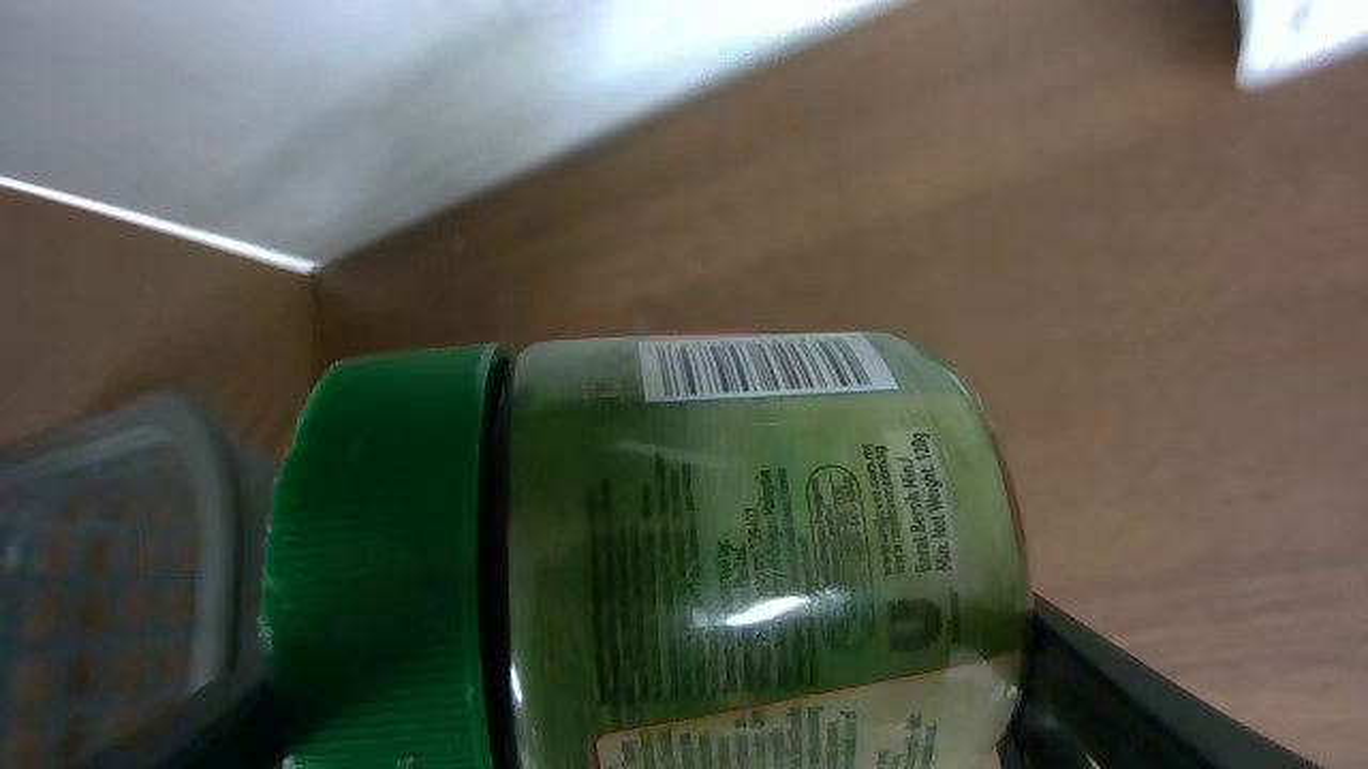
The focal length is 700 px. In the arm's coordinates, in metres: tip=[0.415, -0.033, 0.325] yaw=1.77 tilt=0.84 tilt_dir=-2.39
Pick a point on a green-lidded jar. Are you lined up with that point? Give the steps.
Green-lidded jar: pixel (729, 575)
Spot straight below the gripper: (678, 631)
Offset right in the picture ~ 0.018 m
Offset up in the picture ~ 0.009 m
Picture right, in the arm's axes = (cos(yaw), sin(yaw)) = (cos(1.77), sin(1.77)) = (-0.198, 0.980)
Picture up, in the arm's axes = (-sin(yaw), cos(yaw)) = (-0.980, -0.198)
Move = offset right * picture right + offset up * picture up = 0.018 * (-0.198, 0.980) + 0.009 * (-0.980, -0.198) = (-0.012, 0.016) m
Target = tip + move = (0.415, -0.033) + (-0.012, 0.016) = (0.403, -0.017) m
Length of the move = sqrt((-0.012)**2 + 0.016**2) = 0.02000 m
Lined up (within 0.02 m)? 0.02000 >= 0.02, so no
